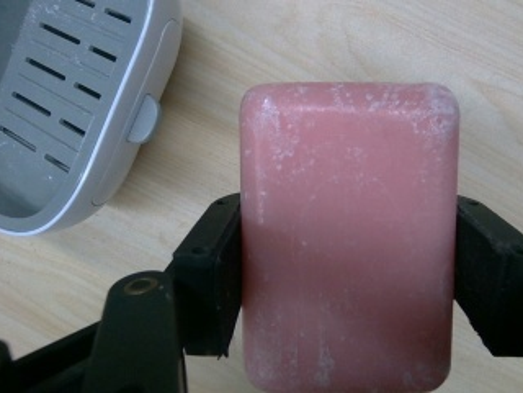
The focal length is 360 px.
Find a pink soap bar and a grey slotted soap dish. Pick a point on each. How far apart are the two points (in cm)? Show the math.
Pink soap bar: pixel (350, 143), depth ≈ 7.9 cm
Grey slotted soap dish: pixel (72, 59), depth ≈ 14.6 cm
Difference in the image plane ≈ 11.7 cm
Depth difference = 14.6 - 7.9 = 6.7 cm
Total distance = √(difference in the image plane² + depth difference²) = √(11.7² + 6.7²) = 13.5 cm
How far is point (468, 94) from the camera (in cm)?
17.4
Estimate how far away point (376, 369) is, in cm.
8.3
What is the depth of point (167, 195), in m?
0.184
